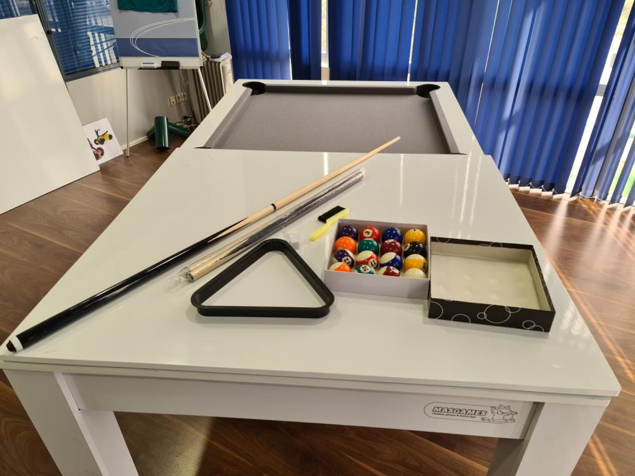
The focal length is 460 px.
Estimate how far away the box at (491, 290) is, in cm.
107.9
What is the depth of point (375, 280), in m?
1.133
